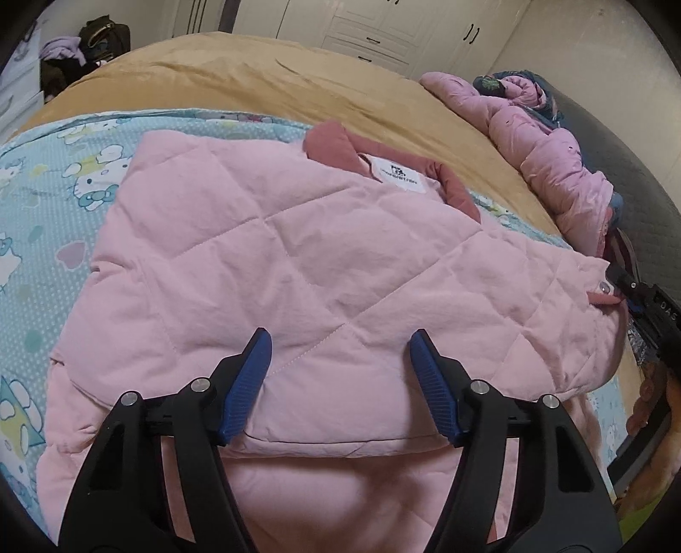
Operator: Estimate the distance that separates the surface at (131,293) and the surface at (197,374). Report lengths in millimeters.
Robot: 47 millimeters.
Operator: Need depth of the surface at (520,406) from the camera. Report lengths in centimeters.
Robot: 6.5 centimeters.
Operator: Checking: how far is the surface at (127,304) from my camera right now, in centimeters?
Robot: 8.3 centimeters.
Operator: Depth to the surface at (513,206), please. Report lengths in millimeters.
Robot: 497 millimeters.
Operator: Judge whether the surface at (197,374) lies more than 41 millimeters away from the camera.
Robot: Yes.
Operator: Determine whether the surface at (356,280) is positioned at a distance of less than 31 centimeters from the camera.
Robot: Yes.
